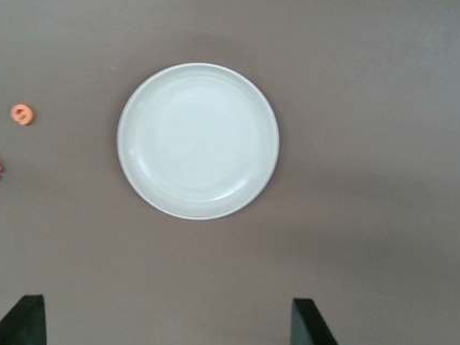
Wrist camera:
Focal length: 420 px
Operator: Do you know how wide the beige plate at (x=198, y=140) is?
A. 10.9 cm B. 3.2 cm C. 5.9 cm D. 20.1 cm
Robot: D.
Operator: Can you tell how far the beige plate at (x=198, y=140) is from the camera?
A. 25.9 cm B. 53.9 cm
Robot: B.
